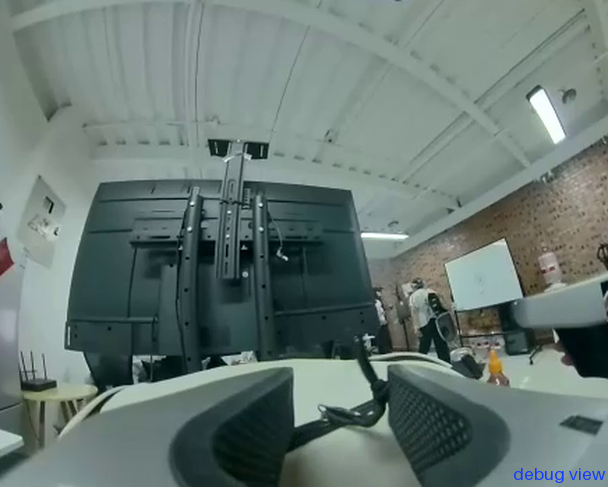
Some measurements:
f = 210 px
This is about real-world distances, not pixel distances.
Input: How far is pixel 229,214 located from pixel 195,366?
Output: About 1.6ft.
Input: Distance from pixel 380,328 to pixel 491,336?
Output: About 11.1ft.
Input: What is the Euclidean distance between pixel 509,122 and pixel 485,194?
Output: About 5.2ft.
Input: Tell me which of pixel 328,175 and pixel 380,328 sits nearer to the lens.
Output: Pixel 380,328.
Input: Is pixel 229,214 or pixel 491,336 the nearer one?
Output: Pixel 229,214.
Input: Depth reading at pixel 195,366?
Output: About 1.6ft.
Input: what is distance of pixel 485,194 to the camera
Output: About 9.9ft.
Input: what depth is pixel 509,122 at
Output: About 5.9ft.
